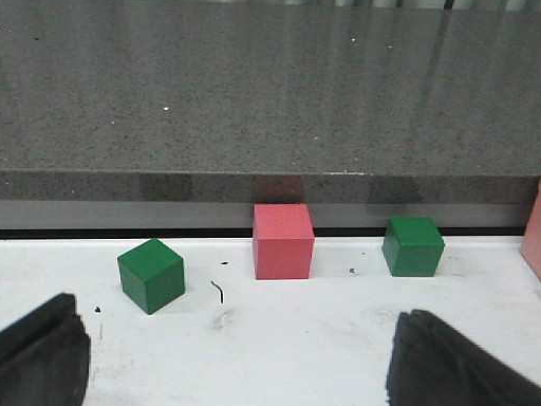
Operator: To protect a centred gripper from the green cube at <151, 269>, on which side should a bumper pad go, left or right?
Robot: Left.
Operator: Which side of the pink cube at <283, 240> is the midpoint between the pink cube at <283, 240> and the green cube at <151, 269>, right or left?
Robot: Left.
